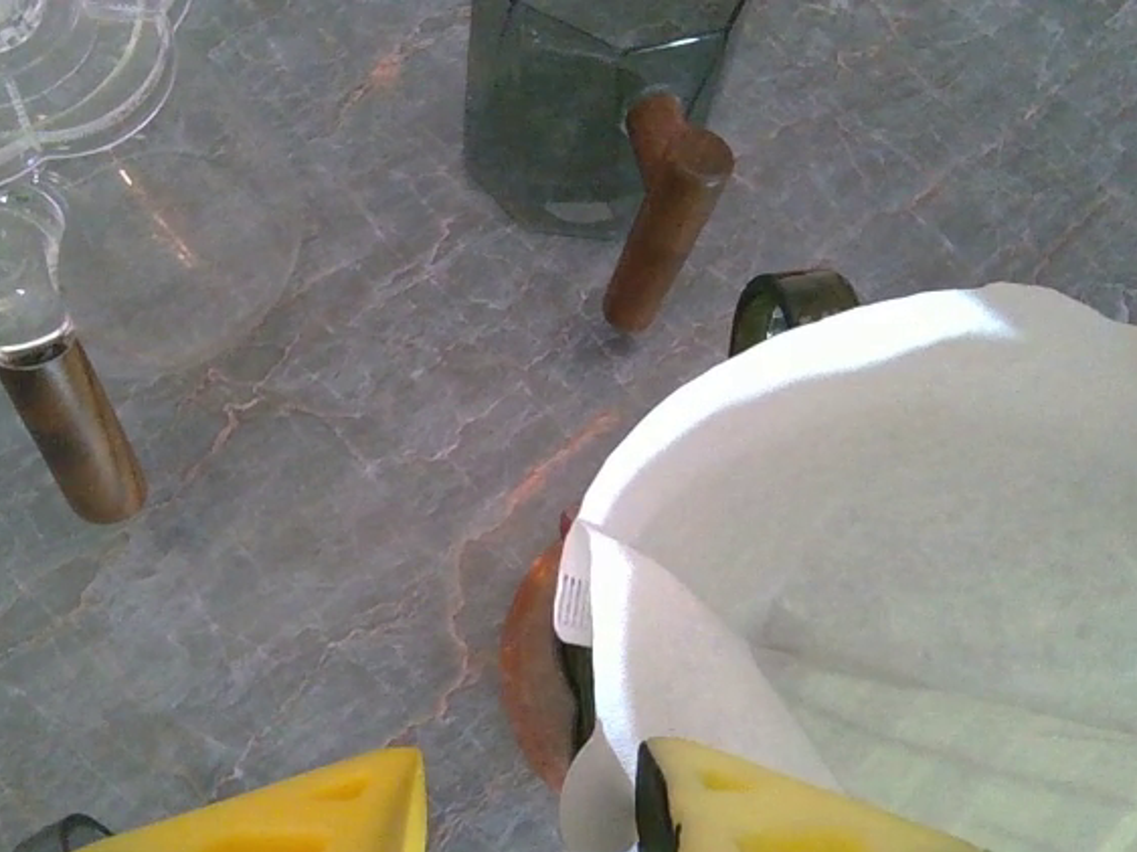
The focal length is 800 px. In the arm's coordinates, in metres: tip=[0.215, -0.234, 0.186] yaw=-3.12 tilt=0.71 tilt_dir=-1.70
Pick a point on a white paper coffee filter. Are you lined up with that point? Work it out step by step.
White paper coffee filter: at (897, 525)
Going straight down, the gripper lands at: (469, 723)
Gap right in the picture ≈ 0.070 m
Gap up in the picture ≈ 0.039 m
Picture right, in the arm's axes = (cos(yaw), sin(yaw)) = (cos(-3.12), sin(-3.12)) = (-1.000, -0.022)
Picture up, in the arm's axes = (-sin(yaw), cos(yaw)) = (0.022, -1.000)
Move = gap right × picture right + gap up × picture up = 0.070 × (-1.000, -0.022) + 0.039 × (0.022, -1.000) = (-0.069, -0.041) m
New position = tip + move = (0.215, -0.234) + (-0.069, -0.041) = (0.146, -0.275) m
Distance to move = √((-0.069)² + (-0.041)²) = 0.080 m
Lined up (within 0.02 m)? 0.080 ≥ 0.02, so no
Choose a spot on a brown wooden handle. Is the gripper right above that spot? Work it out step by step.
Brown wooden handle: at (73, 434)
Going straight down, the gripper lands at: (469, 723)
Gap right in the picture ≈ -0.107 m
Gap up in the picture ≈ 0.077 m
Picture right, in the arm's axes = (cos(yaw), sin(yaw)) = (cos(-3.12), sin(-3.12)) = (-1.000, -0.022)
Picture up, in the arm's axes = (-sin(yaw), cos(yaw)) = (0.022, -1.000)
Move = gap right × picture right + gap up × picture up = -0.107 × (-1.000, -0.022) + 0.077 × (0.022, -1.000) = (0.109, -0.075) m
New position = tip + move = (0.215, -0.234) + (0.109, -0.075) = (0.324, -0.309) m
Distance to move = √(0.109² + (-0.075)²) = 0.132 m
Lined up (within 0.02 m)? 0.132 ≥ 0.02, so no
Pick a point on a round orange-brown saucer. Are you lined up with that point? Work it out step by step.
Round orange-brown saucer: at (520, 670)
Going straight down, the gripper lands at: (469, 723)
Gap right in the picture ≈ 0.017 m
Gap up in the picture ≈ 0.018 m
Picture right, in the arm's axes = (cos(yaw), sin(yaw)) = (cos(-3.12), sin(-3.12)) = (-1.000, -0.022)
Picture up, in the arm's axes = (-sin(yaw), cos(yaw)) = (0.022, -1.000)
Move = gap right × picture right + gap up × picture up = 0.017 × (-1.000, -0.022) + 0.018 × (0.022, -1.000) = (-0.017, -0.018) m
New position = tip + move = (0.215, -0.234) + (-0.017, -0.018) = (0.198, -0.252) m
Distance to move = √((-0.017)² + (-0.018)²) = 0.025 m
Lined up (within 0.02 m)? 0.025 ≥ 0.02, so no
